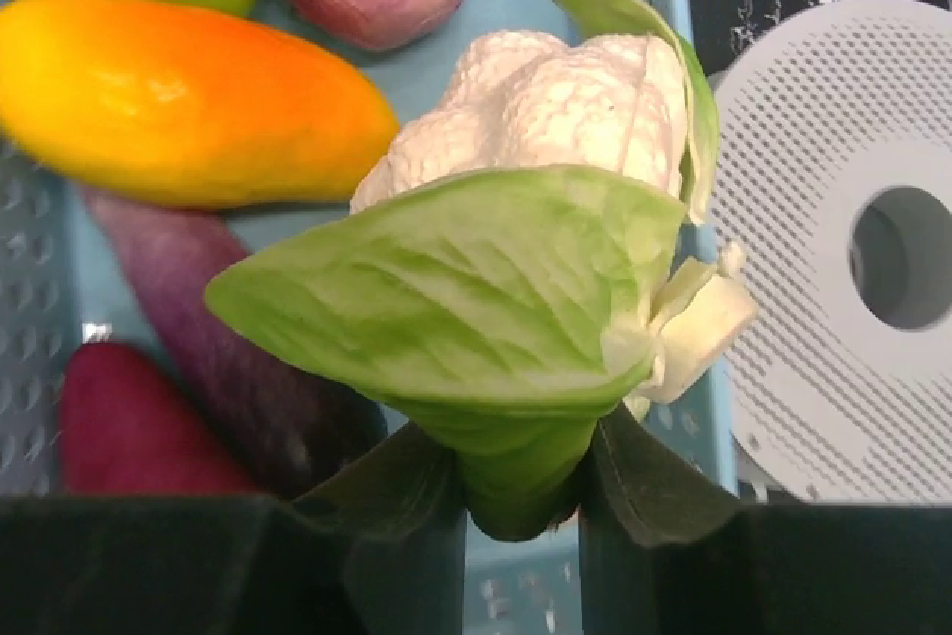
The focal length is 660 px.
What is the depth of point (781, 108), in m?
0.23
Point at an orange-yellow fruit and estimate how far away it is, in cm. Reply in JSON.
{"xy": [178, 105], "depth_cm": 17.7}
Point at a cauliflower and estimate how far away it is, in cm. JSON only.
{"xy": [549, 102], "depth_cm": 9.5}
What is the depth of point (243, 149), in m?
0.19
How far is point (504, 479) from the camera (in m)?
0.10
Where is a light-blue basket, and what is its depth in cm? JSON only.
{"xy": [9, 287], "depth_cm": 19.1}
